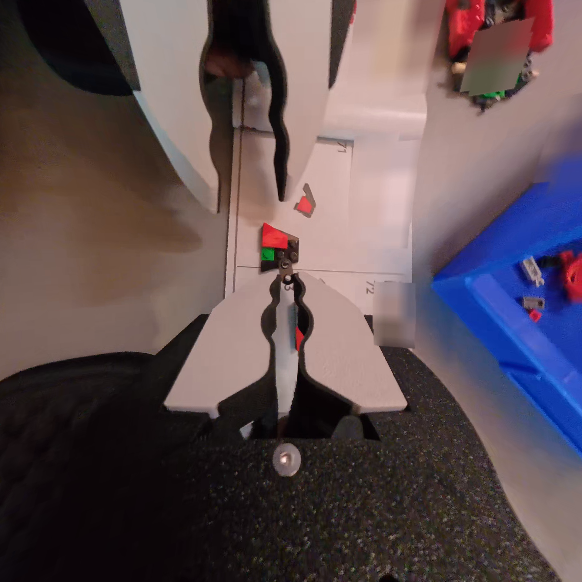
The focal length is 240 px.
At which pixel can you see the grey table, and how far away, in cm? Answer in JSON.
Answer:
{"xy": [78, 188], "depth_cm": 15.4}

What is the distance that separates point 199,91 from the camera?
9.3cm

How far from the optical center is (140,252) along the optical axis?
0.156 metres

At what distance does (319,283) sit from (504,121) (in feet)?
0.681

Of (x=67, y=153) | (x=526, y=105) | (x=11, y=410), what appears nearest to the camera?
(x=11, y=410)

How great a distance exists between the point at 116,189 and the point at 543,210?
0.240 meters

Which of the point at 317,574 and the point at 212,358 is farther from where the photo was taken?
the point at 212,358

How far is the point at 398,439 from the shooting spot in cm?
5.7

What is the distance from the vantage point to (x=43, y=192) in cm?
15.2

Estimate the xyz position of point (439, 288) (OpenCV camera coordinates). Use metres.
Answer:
(0.085, -0.002, 0.139)

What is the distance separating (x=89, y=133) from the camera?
6.19 inches

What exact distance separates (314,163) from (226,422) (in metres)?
0.166

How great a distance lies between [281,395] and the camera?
157 millimetres

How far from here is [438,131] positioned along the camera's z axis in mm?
180

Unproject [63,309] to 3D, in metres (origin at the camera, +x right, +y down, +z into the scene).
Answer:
(-0.139, 0.012, 0.149)

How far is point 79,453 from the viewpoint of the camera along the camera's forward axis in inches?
5.06

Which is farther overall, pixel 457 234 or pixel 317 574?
pixel 457 234

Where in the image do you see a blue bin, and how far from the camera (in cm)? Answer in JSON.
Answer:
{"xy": [503, 299], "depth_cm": 12.1}

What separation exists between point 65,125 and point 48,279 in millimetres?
98
